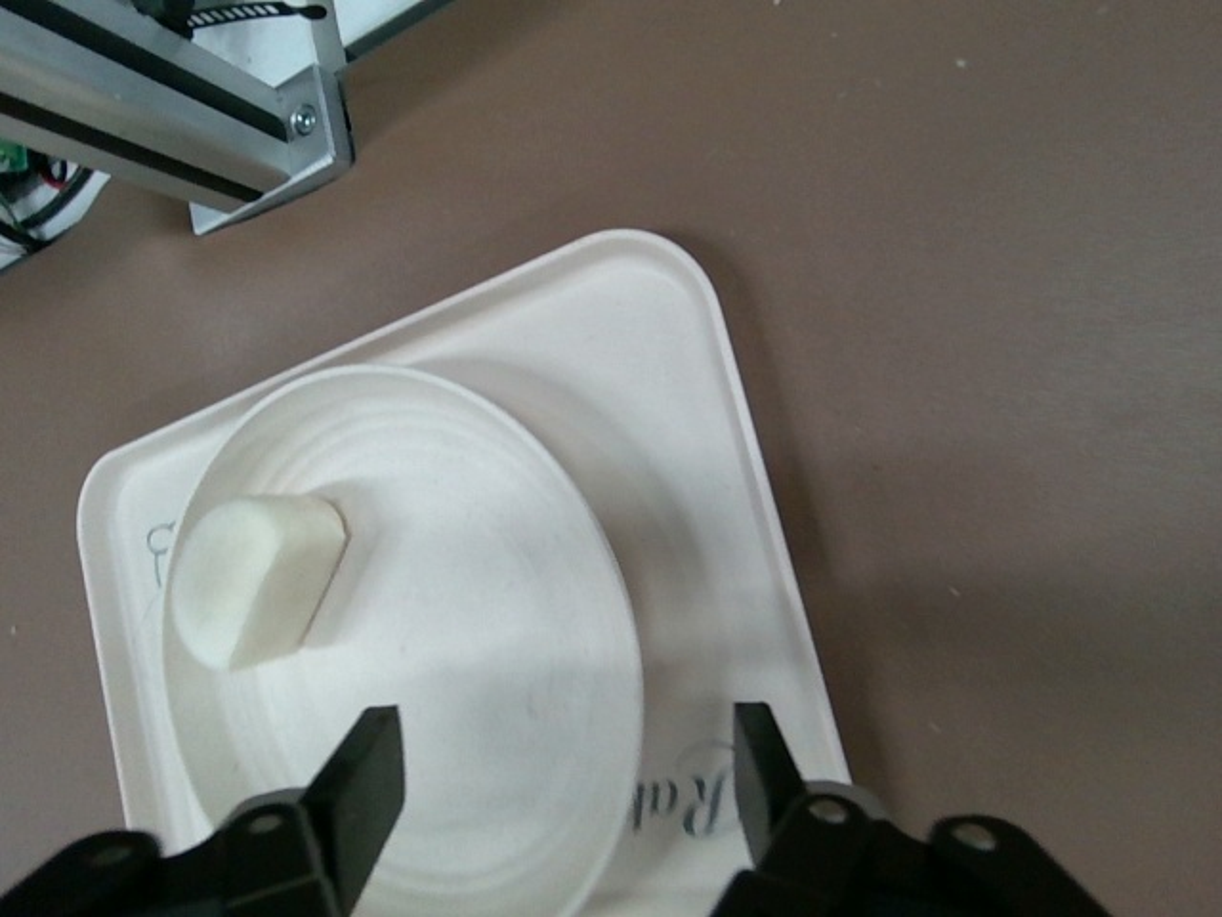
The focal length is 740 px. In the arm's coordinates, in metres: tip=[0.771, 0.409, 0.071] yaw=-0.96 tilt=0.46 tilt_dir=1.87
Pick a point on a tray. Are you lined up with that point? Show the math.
Tray: pixel (596, 342)
Spot straight below the gripper: (674, 659)
Error right in the image ≈ -0.024 m
Error up in the image ≈ 0.098 m
Image right, in the arm's axes = (cos(yaw), sin(yaw)) = (cos(-0.96), sin(-0.96)) = (0.574, -0.819)
Image up, in the arm's axes = (-sin(yaw), cos(yaw)) = (0.819, 0.574)
Move = error right × image right + error up × image up = -0.024 × (0.574, -0.819) + 0.098 × (0.819, 0.574) = (0.066, 0.076) m
Target = tip + move = (0.771, 0.409) + (0.066, 0.076) = (0.837, 0.485) m
Length of the move = √(0.066² + 0.076²) = 0.101 m
Lined up (within 0.02 m)? 0.101 ≥ 0.02, so no
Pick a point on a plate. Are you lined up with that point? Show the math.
Plate: pixel (478, 612)
Spot straight below the gripper: (674, 659)
Error right in the image ≈ -0.071 m
Error up in the image ≈ 0.010 m
Image right, in the arm's axes = (cos(yaw), sin(yaw)) = (cos(-0.96), sin(-0.96)) = (0.574, -0.819)
Image up, in the arm's axes = (-sin(yaw), cos(yaw)) = (0.819, 0.574)
Move = error right × image right + error up × image up = -0.071 × (0.574, -0.819) + 0.010 × (0.819, 0.574) = (-0.033, 0.064) m
Target = tip + move = (0.771, 0.409) + (-0.033, 0.064) = (0.738, 0.473) m
Length of the move = √((-0.033)² + 0.064²) = 0.072 m
Lined up (within 0.02 m)? 0.072 ≥ 0.02, so no
